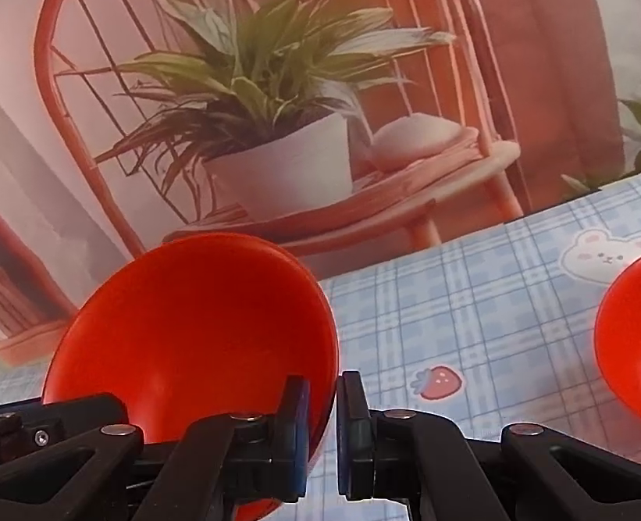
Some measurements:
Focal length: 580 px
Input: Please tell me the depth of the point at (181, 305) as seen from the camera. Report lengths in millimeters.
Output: 202
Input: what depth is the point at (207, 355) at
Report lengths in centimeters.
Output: 20.2
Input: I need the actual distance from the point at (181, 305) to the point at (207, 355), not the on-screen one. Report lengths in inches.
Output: 0.8
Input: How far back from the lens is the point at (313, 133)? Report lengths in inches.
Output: 20.7
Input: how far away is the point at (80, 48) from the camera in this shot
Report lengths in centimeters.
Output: 47.1
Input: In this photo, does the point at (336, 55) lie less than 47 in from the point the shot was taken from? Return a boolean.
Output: True
